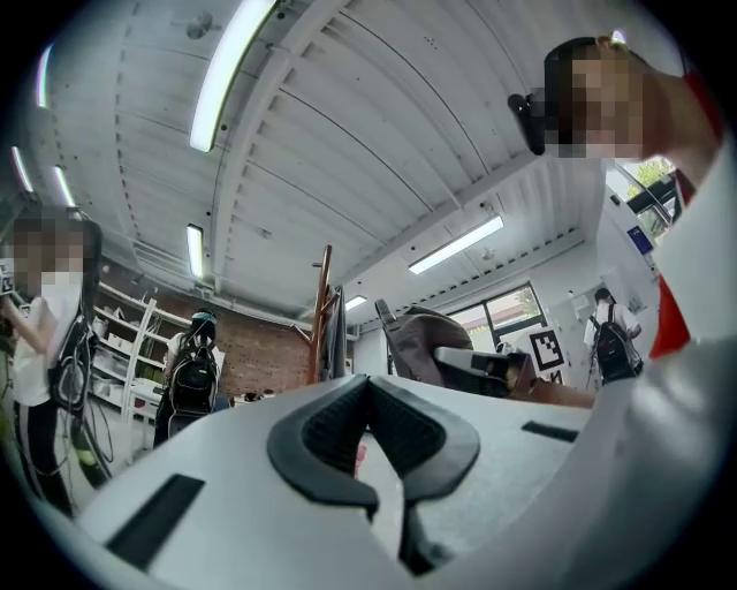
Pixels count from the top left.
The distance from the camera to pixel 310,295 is 138 inches.
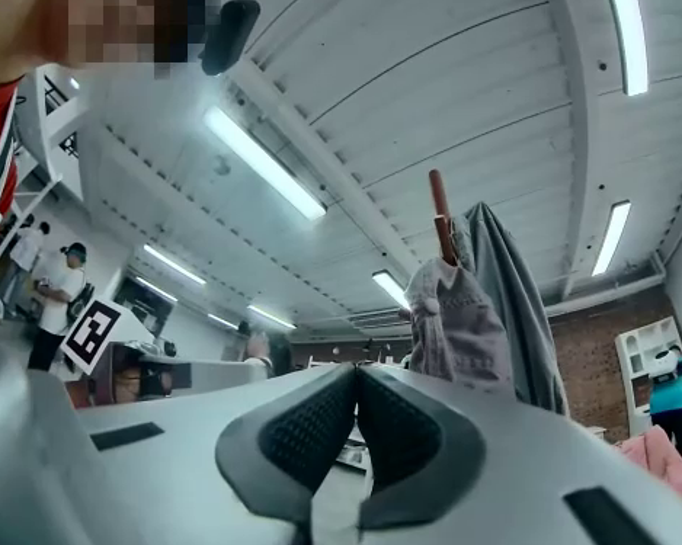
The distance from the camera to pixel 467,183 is 63 inches.
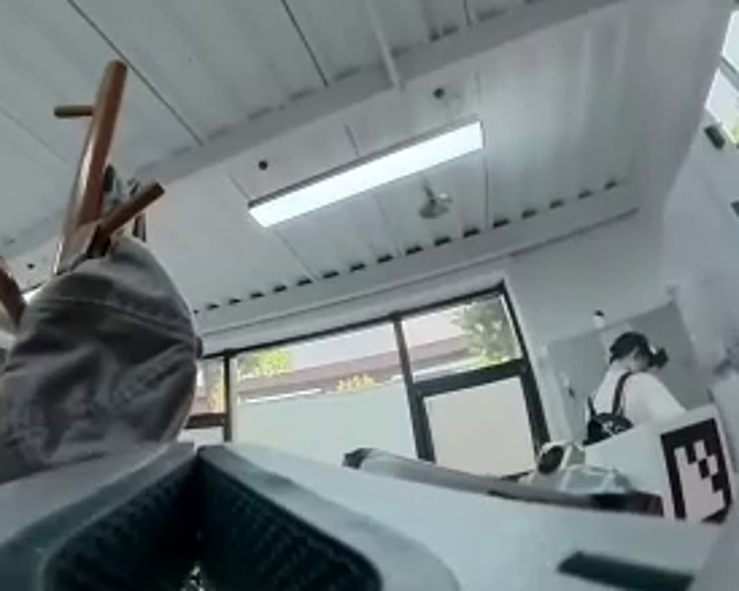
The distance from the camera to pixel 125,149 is 71 inches.
